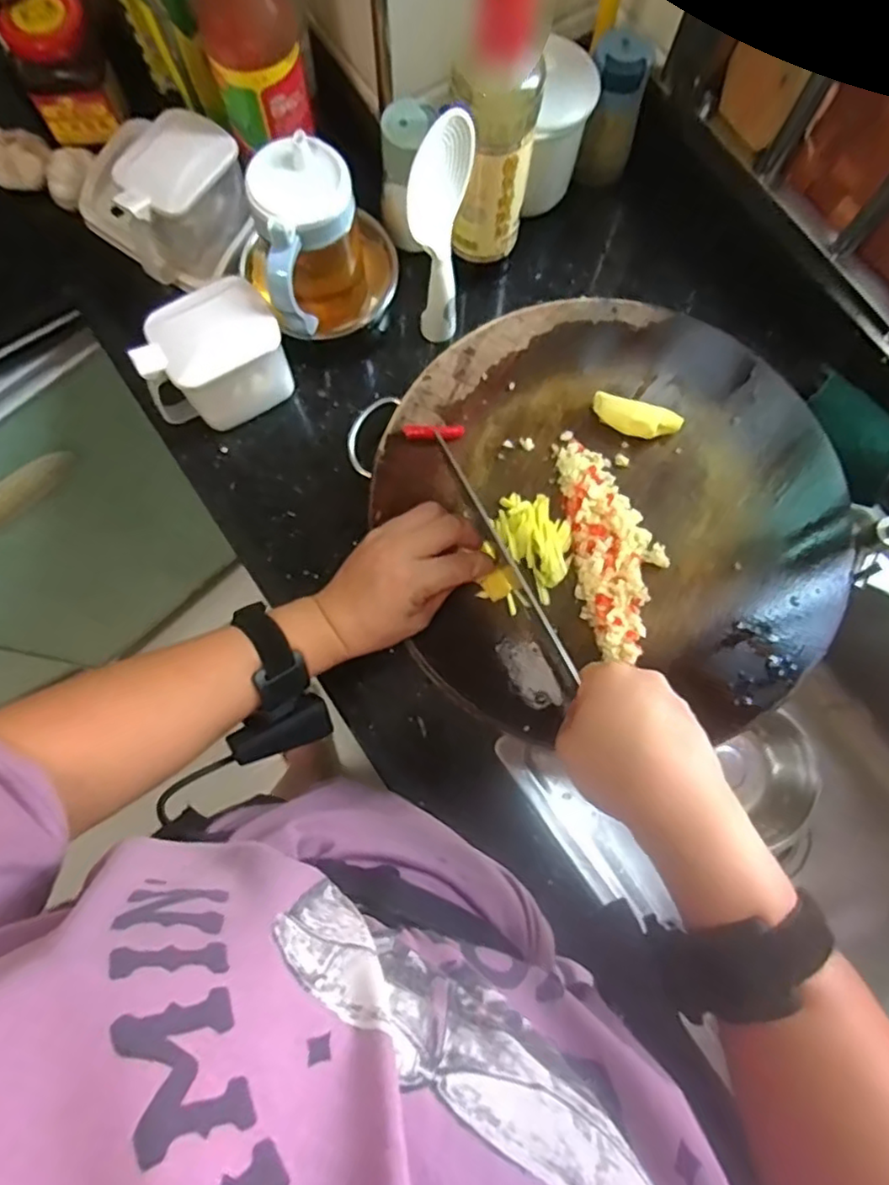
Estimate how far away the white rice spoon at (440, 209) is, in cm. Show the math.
Edge pixels: (454, 106), (427, 341)
Physical size across the view ≈ 18.3 cm
Size in the image = √((454 - 427)² + (341 - 106)²) = 237 px
Focal length ≈ 640 px
Distance = focal length × physical size / size in the image = 640 × 18.3 / 237 = 49.4 cm
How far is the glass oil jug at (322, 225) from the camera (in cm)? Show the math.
Edge pixels: (300, 130), (301, 340)
Physical size across the view ≈ 17.3 cm
Size in the image = √((301 - 300)² + (340 - 130)²) = 210 px
Distance = focal length × physical size / size in the image = 640 × 17.3 / 210 = 52.7 cm
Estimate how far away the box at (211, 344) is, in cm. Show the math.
Edge pixels: (150, 394), (278, 325)
Physical size across the view ≈ 12.0 cm
Size in the image = √((278 - 150)² + (394 - 325)²) = 145 px
Distance = focal length × physical size / size in the image = 640 × 12.0 / 145 = 53.0 cm
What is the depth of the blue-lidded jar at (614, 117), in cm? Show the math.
Edge pixels: (630, 29), (589, 187)
Physical size across the view ≈ 14.7 cm
Size in the image = √((630 - 589)² + (187 - 29)²) = 163 px
Distance = focal length × physical size / size in the image = 640 × 14.7 / 163 = 57.7 cm
